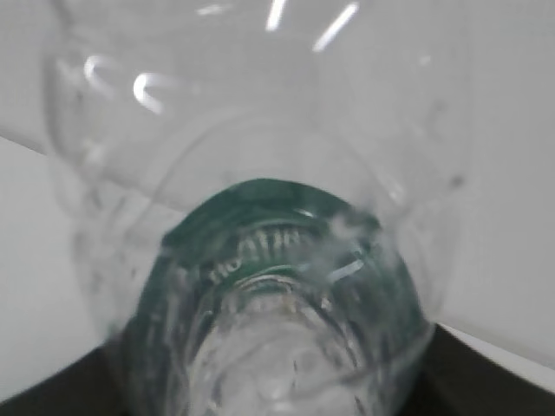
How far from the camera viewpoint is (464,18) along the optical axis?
33.8 cm

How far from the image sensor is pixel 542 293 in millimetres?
427

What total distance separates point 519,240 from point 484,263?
0.04 m

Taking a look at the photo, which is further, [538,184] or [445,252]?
[445,252]

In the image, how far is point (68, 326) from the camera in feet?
1.45

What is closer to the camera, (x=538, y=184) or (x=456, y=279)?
(x=538, y=184)

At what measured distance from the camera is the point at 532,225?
1.298ft

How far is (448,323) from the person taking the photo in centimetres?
49.9

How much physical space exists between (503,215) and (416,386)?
1.253ft

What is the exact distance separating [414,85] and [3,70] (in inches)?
17.83

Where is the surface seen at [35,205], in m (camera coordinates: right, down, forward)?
(-0.338, 0.018, 0.596)

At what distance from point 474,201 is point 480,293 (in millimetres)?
116

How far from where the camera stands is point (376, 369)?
0.322ft

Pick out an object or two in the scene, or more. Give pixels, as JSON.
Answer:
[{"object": "Yibao mineral water", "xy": [260, 173]}, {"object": "dark green label band", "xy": [269, 217]}]

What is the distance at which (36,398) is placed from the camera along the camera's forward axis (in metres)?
0.06

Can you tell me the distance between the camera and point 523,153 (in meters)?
0.37

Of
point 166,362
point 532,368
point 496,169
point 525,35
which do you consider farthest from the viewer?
point 532,368

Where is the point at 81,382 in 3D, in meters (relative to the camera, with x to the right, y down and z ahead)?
(-0.031, 0.030, 0.068)
